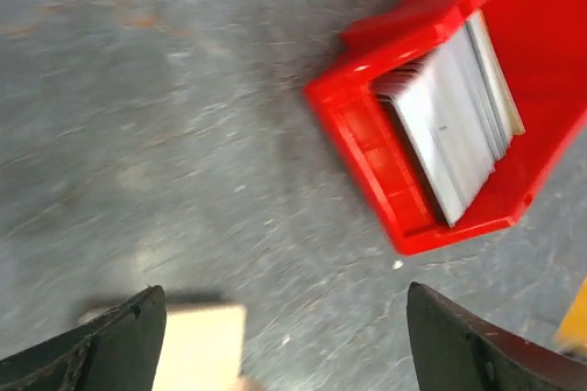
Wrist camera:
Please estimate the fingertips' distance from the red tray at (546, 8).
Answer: 26.6 cm
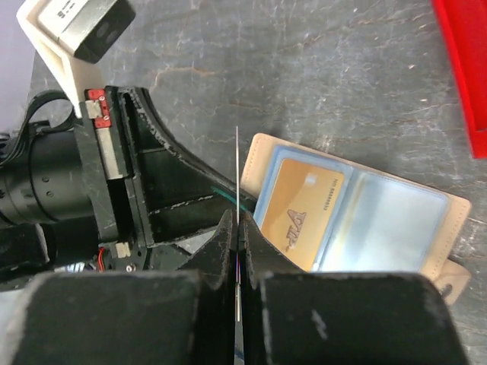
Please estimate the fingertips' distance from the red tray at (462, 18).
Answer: 16.9 cm
